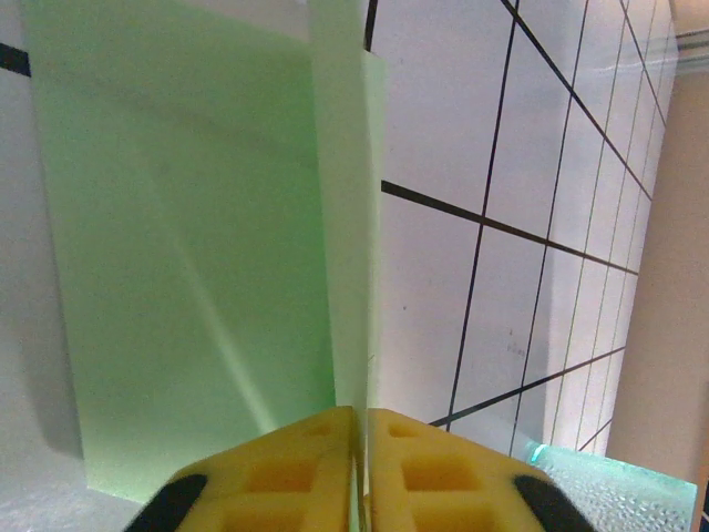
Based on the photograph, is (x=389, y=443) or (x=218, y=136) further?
(x=218, y=136)

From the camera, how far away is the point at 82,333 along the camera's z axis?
8.8cm

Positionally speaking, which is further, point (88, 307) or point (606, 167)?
point (606, 167)

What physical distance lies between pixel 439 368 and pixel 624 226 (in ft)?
1.26

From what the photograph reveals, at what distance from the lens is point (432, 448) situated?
7.2 cm

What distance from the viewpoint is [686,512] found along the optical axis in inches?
10.63

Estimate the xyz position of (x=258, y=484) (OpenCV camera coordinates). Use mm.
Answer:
(-15, 33, 67)

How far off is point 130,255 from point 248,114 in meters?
0.04

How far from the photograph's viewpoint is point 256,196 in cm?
11.2

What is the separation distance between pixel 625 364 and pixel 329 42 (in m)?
0.69

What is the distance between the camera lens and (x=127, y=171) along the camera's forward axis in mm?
90

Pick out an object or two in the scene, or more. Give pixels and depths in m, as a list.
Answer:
- paper [188, 244]: 0.101 m
- table [532, 166]: 0.252 m

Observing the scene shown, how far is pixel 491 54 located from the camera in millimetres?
198

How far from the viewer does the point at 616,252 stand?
46.3 centimetres

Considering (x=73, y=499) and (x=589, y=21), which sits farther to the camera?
(x=589, y=21)

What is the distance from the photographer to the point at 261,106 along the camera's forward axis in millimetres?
110

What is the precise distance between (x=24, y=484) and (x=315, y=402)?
75mm

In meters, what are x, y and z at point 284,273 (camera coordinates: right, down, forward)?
(-0.019, 0.001, 0.122)
